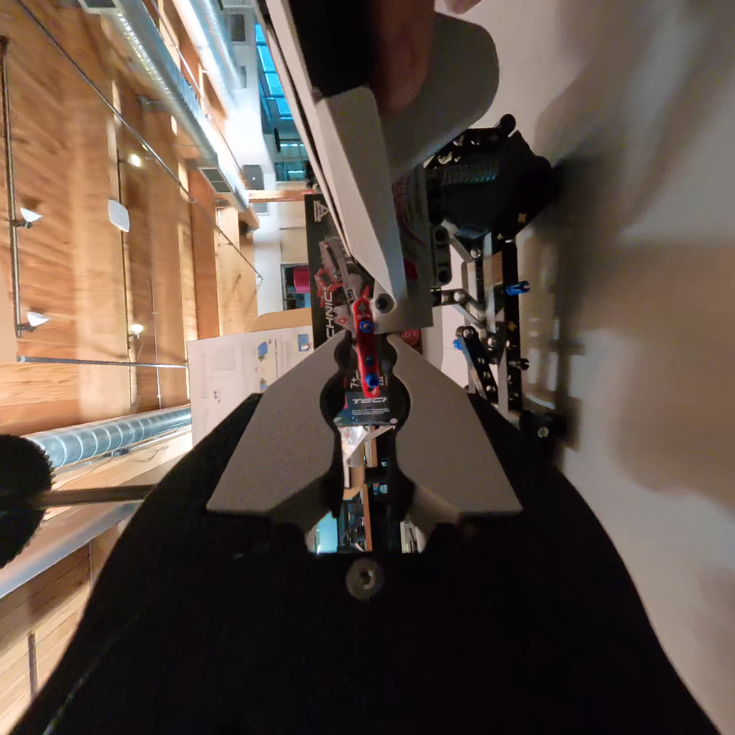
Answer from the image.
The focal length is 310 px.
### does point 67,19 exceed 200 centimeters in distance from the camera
Yes.

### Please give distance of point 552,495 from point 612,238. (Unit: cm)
10.0 centimeters.

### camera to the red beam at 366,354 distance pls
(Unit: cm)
13.9 centimeters.

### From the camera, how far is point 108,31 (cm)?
321.5 centimeters.

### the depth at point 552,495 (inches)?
2.6 inches.

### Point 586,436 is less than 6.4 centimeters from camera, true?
No.

